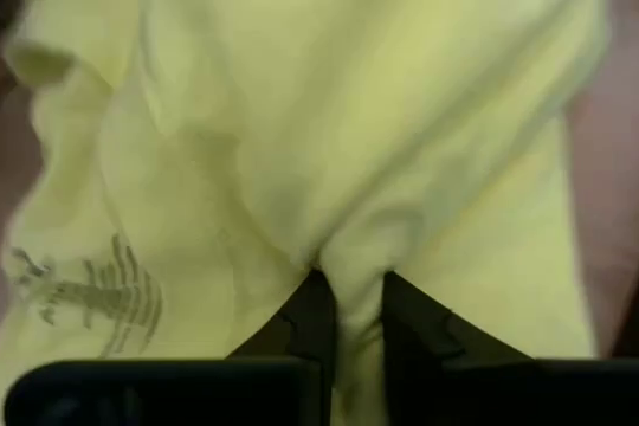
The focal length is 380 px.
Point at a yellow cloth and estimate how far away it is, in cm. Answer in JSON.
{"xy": [281, 136], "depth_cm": 9.8}
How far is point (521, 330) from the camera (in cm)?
10.8
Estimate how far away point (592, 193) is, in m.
0.149
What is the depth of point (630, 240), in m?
0.147
